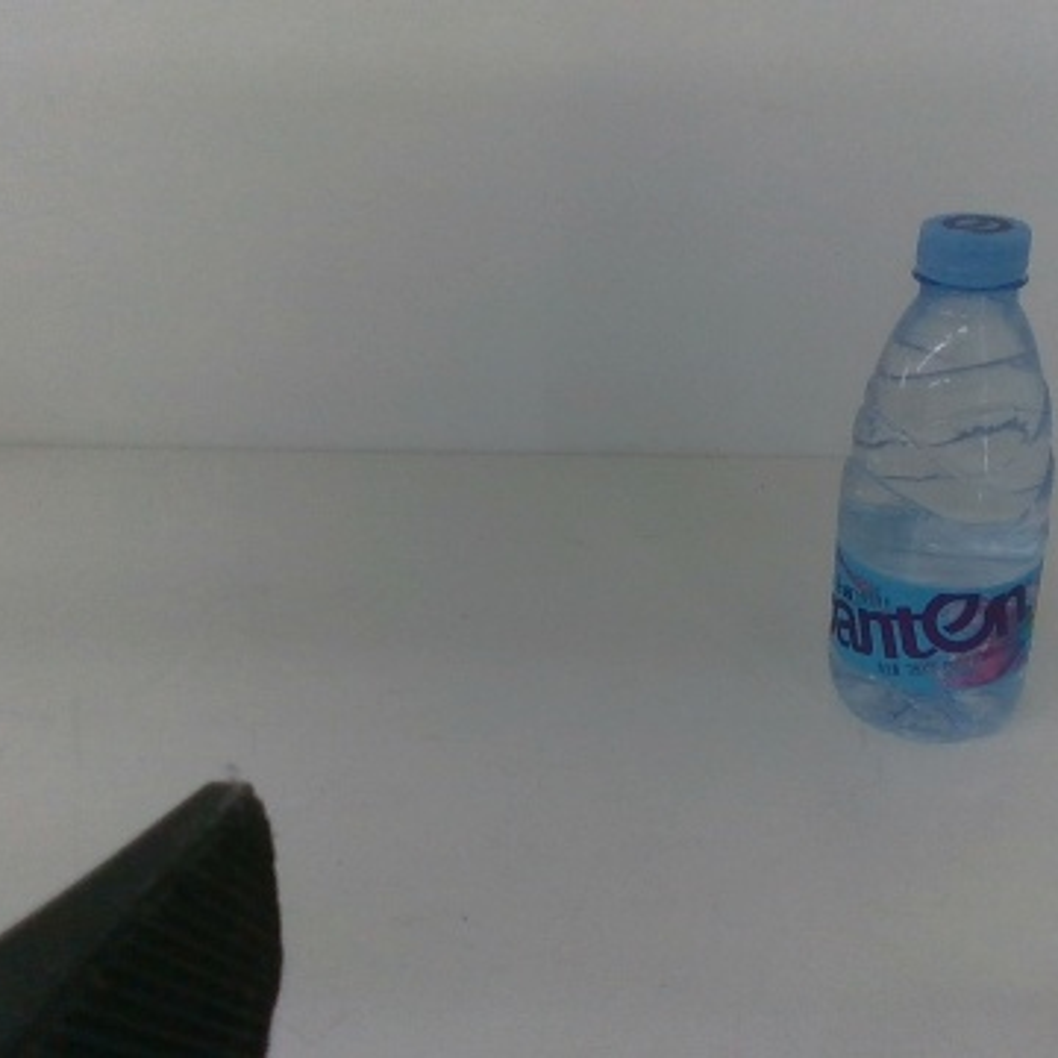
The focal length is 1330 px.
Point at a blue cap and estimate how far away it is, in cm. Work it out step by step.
Position in the image: (974, 245)
Opposite edges: (918, 246), (1026, 257)
Size in the image = sqrt((1026 - 918)^2 + (257 - 246)^2) = 109 px
Physical size ≈ 3.1 cm
Depth = focal length * physical size / size in the image = 1330 * 3.1 / 109 = 37.8 cm
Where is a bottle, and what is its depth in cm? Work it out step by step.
Position in the image: (947, 474)
Opposite edges: (924, 739), (968, 214)
Size in the image = sqrt((968 - 924)^2 + (739 - 214)^2) = 527 px
Physical size ≈ 16.9 cm
Depth = focal length * physical size / size in the image = 1330 * 16.9 / 527 = 42.7 cm
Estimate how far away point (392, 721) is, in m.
0.459
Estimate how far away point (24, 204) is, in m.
0.613
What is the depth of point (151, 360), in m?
0.647
